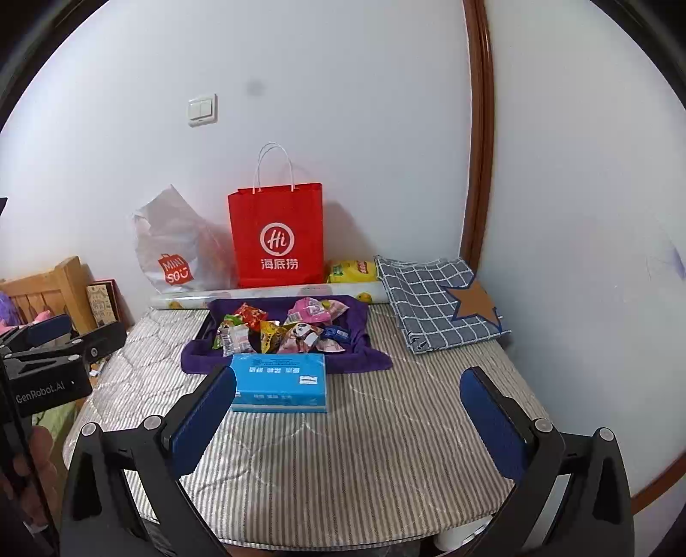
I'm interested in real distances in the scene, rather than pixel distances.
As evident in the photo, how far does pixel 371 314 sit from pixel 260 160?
0.499m

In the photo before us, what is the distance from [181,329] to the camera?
0.535m

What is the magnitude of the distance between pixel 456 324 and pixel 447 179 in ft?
1.449

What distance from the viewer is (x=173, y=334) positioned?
517mm

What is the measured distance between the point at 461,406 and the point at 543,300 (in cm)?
32.7

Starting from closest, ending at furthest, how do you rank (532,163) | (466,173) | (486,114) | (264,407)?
(264,407), (532,163), (486,114), (466,173)

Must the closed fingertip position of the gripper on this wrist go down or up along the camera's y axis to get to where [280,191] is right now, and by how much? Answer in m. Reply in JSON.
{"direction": "up", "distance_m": 0.263}

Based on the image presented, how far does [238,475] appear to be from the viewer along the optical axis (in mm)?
270

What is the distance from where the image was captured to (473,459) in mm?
296

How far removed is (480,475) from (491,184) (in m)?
0.729

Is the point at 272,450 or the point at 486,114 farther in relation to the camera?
the point at 486,114

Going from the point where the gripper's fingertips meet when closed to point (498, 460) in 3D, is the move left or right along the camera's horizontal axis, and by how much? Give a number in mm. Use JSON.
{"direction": "right", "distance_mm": 50}

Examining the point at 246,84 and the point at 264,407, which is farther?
the point at 246,84

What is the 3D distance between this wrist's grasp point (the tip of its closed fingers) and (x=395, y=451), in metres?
0.276

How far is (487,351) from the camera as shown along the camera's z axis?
0.505 m

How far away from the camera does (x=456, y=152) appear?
662mm

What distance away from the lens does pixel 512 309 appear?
612mm

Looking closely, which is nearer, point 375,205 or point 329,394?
point 329,394

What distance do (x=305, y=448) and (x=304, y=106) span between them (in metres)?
0.749

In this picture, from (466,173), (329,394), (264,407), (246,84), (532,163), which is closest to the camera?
(264,407)

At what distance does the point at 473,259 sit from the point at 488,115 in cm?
46.6

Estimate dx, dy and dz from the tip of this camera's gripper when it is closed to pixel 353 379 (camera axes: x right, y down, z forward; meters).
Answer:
(0.008, 0.117, 0.316)

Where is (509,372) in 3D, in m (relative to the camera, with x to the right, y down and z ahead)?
(0.325, 0.164, 0.445)

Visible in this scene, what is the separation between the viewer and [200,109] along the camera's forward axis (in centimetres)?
51.0

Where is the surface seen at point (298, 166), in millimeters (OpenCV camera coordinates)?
(-134, -336, 642)

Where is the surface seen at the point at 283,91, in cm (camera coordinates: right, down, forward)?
(-17.2, -52.8, 53.2)

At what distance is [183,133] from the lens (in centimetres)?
53.6
